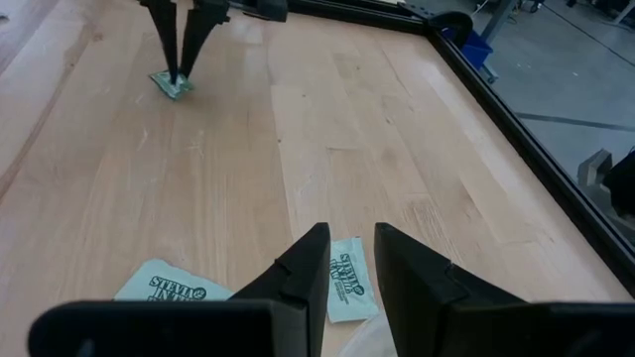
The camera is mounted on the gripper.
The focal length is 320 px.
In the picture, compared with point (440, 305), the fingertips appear higher.
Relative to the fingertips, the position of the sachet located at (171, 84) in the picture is higher.
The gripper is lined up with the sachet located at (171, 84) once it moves 15.6 cm left and 3.4 cm up.
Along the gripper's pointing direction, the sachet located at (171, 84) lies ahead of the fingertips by 22.5 cm.
